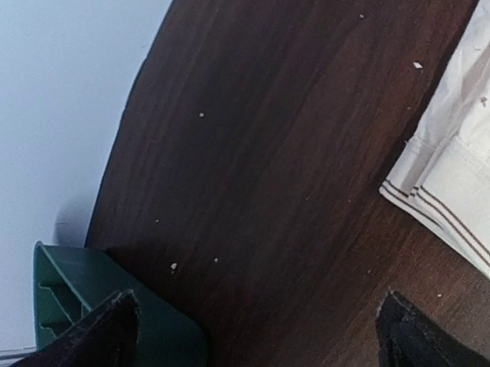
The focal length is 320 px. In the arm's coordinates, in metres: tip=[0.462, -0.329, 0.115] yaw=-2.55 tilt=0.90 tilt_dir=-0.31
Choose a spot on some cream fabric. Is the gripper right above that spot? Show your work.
Cream fabric: pixel (471, 175)
Going straight down, the gripper lands at: (366, 269)
Offset right in the picture ≈ 0.064 m
Offset up in the picture ≈ 0.045 m
Picture right, in the arm's axes = (cos(yaw), sin(yaw)) = (cos(-2.55), sin(-2.55)) = (-0.830, -0.558)
Picture up, in the arm's axes = (-sin(yaw), cos(yaw)) = (0.558, -0.830)
Move = offset right × picture right + offset up × picture up = 0.064 × (-0.830, -0.558) + 0.045 × (0.558, -0.830) = (-0.028, -0.073) m
Goal = tip + move = (0.462, -0.329) + (-0.028, -0.073) = (0.434, -0.402) m
Distance to move = √((-0.028)² + (-0.073)²) = 0.078 m
Lined up (within 0.02 m)? 0.078 ≥ 0.02, so no
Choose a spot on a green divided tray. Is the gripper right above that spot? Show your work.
Green divided tray: pixel (75, 280)
Going straight down, the gripper lands at: (366, 269)
Offset right in the picture ≈ -0.221 m
Offset up in the picture ≈ -0.030 m
Picture right, in the arm's axes = (cos(yaw), sin(yaw)) = (cos(-2.55), sin(-2.55)) = (-0.830, -0.558)
Picture up, in the arm's axes = (-sin(yaw), cos(yaw)) = (0.558, -0.830)
Move = offset right × picture right + offset up × picture up = -0.221 × (-0.830, -0.558) + (-0.030) × (0.558, -0.830) = (0.167, 0.148) m
Goal = tip + move = (0.462, -0.329) + (0.167, 0.148) = (0.629, -0.181) m
Distance to move = √(0.167² + 0.148²) = 0.223 m
Lined up (within 0.02 m)? 0.223 ≥ 0.02, so no
